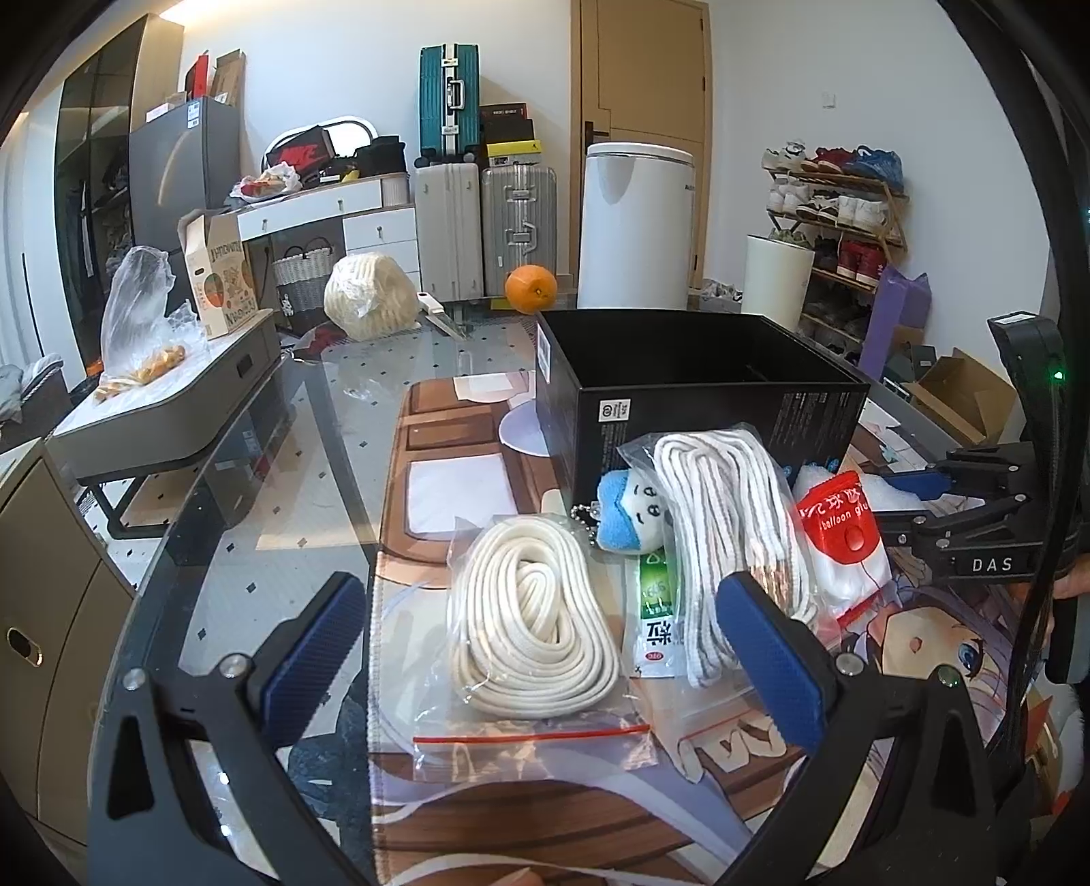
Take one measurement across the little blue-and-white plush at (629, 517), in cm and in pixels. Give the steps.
Physical size ≈ 3.5 cm
Edges: (629, 553), (631, 470)
Size in the image = √((631 - 629)² + (553 - 470)²) = 83 px
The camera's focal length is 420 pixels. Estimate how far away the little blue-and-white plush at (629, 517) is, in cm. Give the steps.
Distance from the camera = focal length · physical size / size in the image = 420 · 3.5 / 83 = 17.7 cm
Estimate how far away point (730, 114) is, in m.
1.735
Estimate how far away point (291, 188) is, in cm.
141.1
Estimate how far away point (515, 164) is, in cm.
162.2
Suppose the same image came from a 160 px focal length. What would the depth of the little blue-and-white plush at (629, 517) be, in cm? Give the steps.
Distance from the camera = focal length · physical size / size in the image = 160 · 3.5 / 83 = 6.7 cm
